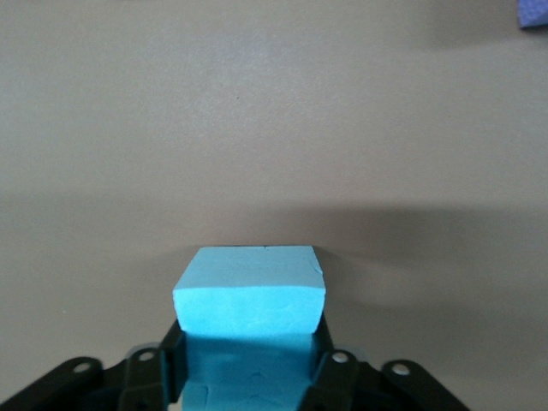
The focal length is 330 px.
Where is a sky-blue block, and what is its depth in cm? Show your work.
Location: (235, 291)
Endpoints: (173, 293), (324, 291)
Size in the image = √((324 - 173)² + (293 - 291)²) = 151 px
True size ≈ 5.9 cm
Distance from the camera = focal length · true size / size in the image = 330 · 5.9 / 151 = 12.9 cm
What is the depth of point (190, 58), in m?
0.190
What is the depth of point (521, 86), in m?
0.166
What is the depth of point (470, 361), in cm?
19.0
